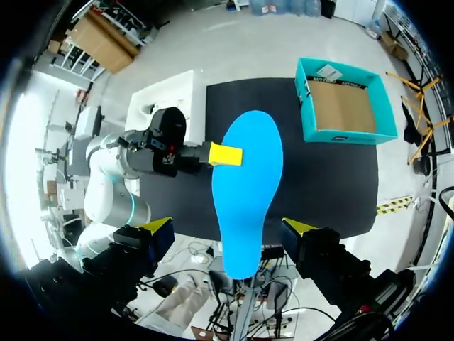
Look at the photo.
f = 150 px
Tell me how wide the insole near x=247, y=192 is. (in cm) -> The insole near x=247, y=192 measures 7.9 centimetres across.
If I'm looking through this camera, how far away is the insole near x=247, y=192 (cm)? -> The camera sees the insole near x=247, y=192 at a depth of 18.3 centimetres.
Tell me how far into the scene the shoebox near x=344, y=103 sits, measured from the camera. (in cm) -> Along the camera's viewing axis, the shoebox near x=344, y=103 is 46.2 centimetres out.
